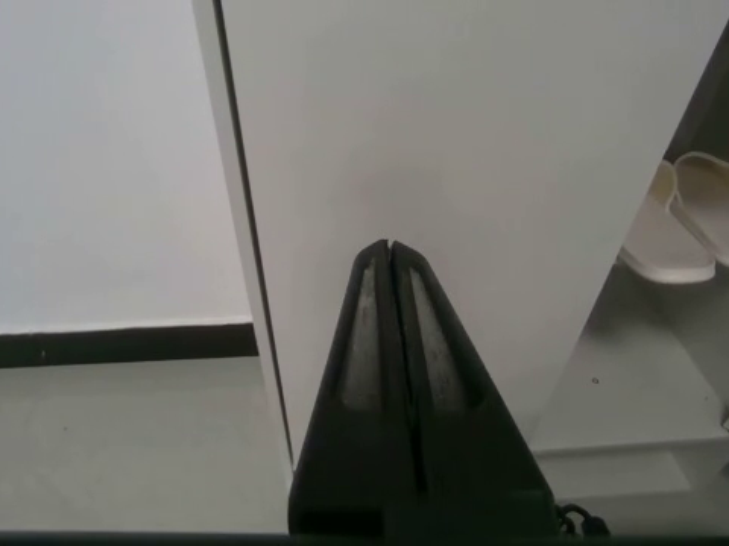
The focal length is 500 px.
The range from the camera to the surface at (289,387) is 363mm.
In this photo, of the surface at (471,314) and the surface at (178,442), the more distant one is the surface at (178,442).
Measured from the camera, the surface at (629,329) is 623mm away.
